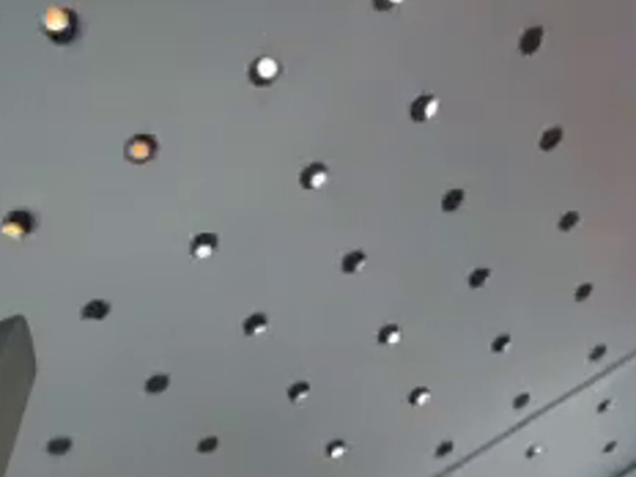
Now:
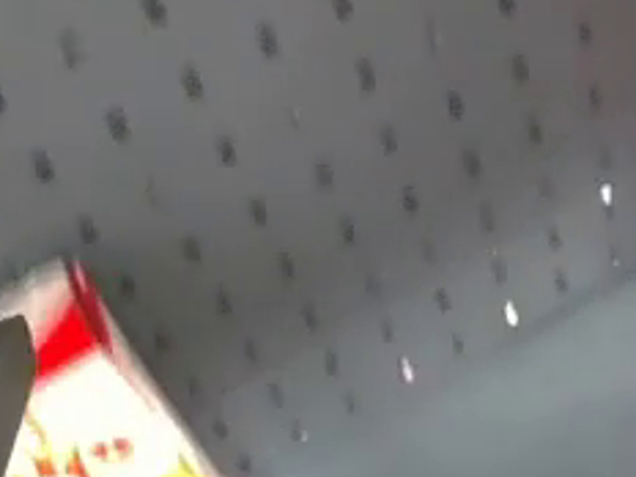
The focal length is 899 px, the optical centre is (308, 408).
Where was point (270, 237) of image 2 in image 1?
out of view
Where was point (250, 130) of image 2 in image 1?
[87, 415]
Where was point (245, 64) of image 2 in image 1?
[63, 341]
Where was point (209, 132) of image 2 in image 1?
[24, 429]
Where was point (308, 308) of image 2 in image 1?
out of view
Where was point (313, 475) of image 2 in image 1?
out of view
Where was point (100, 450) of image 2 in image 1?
out of view
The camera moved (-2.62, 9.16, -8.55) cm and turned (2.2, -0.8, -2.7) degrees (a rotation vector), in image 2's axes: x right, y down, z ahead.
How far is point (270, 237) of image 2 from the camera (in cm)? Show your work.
Match in image 1: out of view, so can't triangulate
Depth ≈ 30.1 cm
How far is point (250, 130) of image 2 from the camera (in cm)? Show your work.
Match in image 1: (87, 415)
Lens distortion: small
With the camera's turn undone = (87, 415) rotated by (-2.2, 0.8, 2.7) degrees = (99, 439)
Disparity in y = 439 - 130 = 309 px
Pixels from centre = 439 - 408 = 31 px
Depth = (focal length * move down - pixels from centre * move ahead) / disparity = (899 * 9.16 - 31 * (-8.55)) / 309 = (8234.84 - (-265.05)) / 309 = 8499.89 / 309 = 27.5 cm
